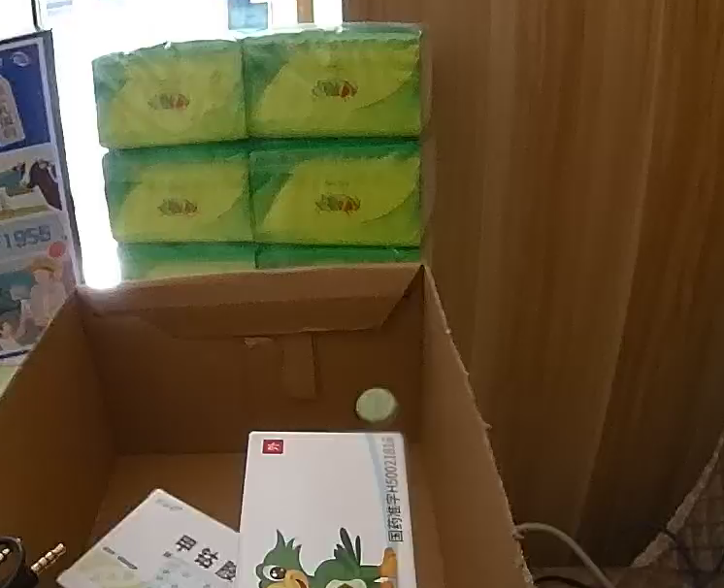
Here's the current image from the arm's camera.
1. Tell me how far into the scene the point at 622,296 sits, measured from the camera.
It's about 75.4 centimetres away.
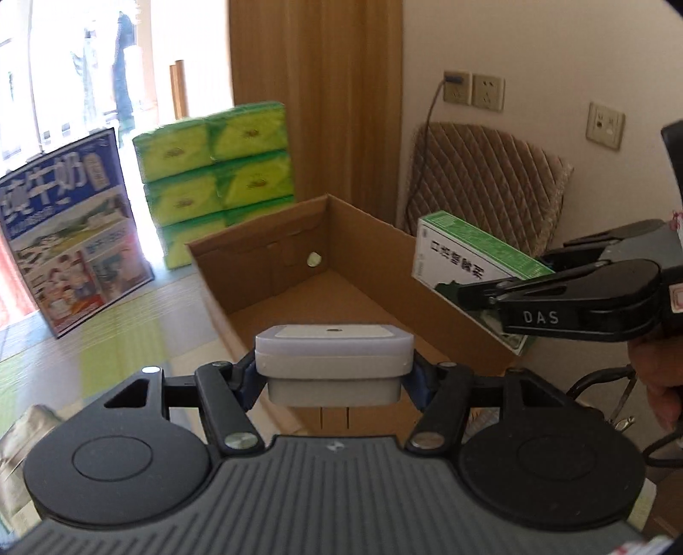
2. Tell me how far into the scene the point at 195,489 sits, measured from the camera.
It's about 4.3 centimetres away.
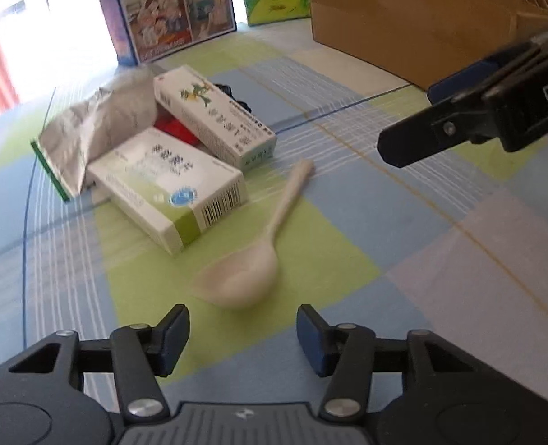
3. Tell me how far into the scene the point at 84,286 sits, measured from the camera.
It's about 19.8 centimetres away.
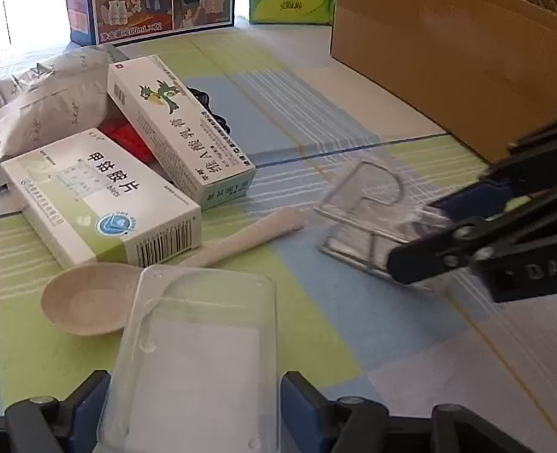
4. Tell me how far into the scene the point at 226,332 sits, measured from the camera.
It's about 15.1 centimetres away.
